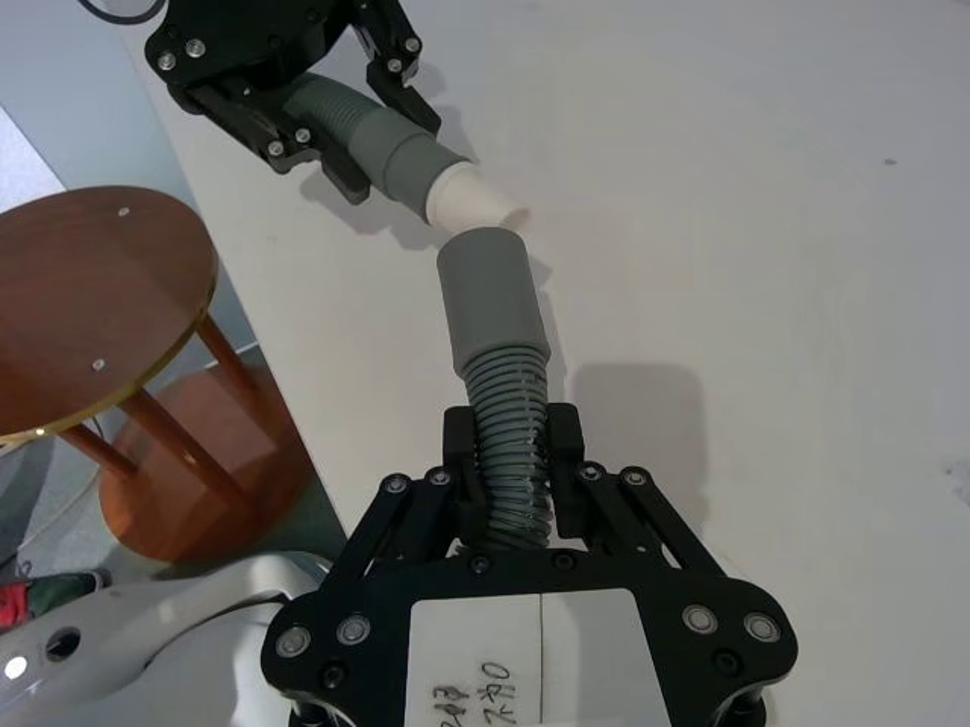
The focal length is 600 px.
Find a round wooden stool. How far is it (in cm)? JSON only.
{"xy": [91, 303], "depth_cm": 68.7}
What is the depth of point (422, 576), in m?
0.117
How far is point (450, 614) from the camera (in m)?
0.108
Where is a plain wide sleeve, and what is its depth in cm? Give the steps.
Pixel: (488, 303)
Edges: (446, 309), (534, 289)
Apparent size = sqrt((534 - 446)^2 + (309 - 289)^2) = 90 px
Actual size ≈ 2.7 cm
Depth = focal length * actual size / apparent size = 600 * 2.7 / 90 = 18.0 cm
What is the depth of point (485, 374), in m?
0.167
